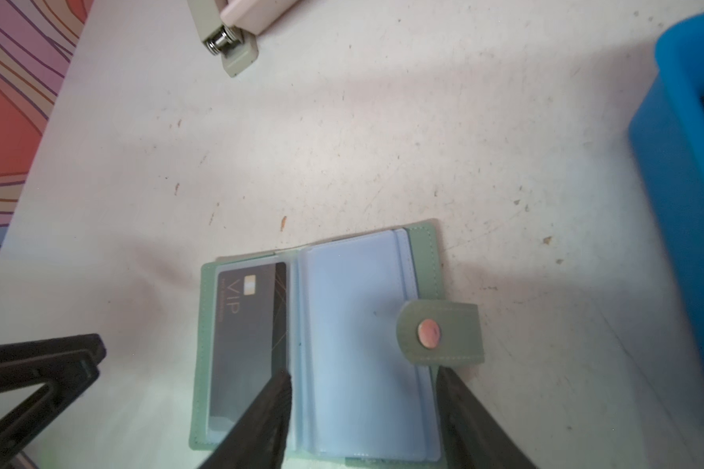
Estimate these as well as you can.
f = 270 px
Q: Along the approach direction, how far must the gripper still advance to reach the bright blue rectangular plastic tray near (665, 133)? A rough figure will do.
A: 0.03 meters
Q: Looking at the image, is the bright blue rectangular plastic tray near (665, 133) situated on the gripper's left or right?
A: right
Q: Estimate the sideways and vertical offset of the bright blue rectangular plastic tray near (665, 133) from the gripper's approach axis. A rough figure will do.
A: right: 0.10 meters, up: 0.08 meters
